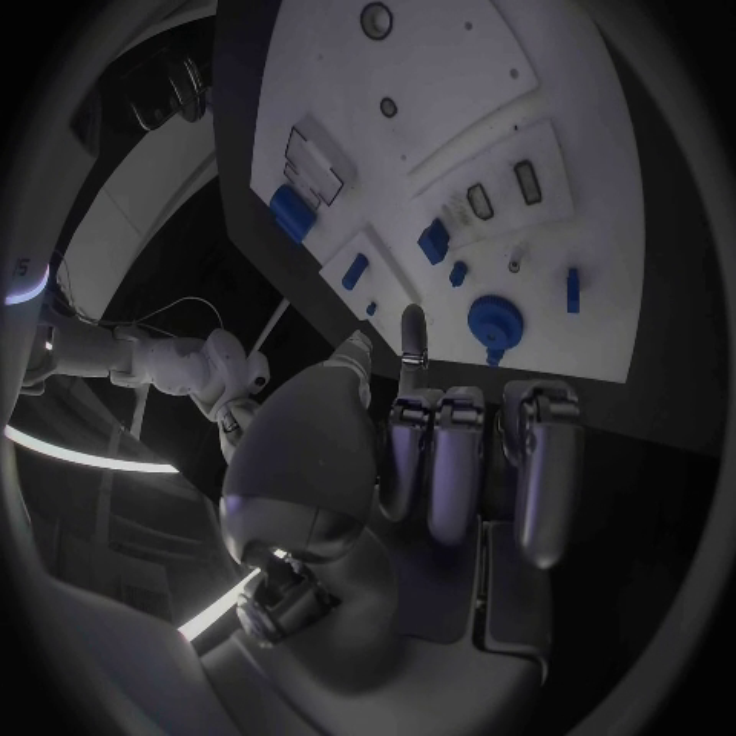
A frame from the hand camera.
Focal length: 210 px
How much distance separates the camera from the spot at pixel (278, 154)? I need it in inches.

7.2 inches, roughly.

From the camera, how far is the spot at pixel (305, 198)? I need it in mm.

The spot at pixel (305, 198) sits about 220 millimetres away.

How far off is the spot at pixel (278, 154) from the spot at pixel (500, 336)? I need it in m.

About 0.303 metres.

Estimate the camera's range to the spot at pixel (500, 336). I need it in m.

Depth: 0.192 metres.

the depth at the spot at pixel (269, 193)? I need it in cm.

It's roughly 25.0 centimetres from the lens.

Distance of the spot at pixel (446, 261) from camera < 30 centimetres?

yep

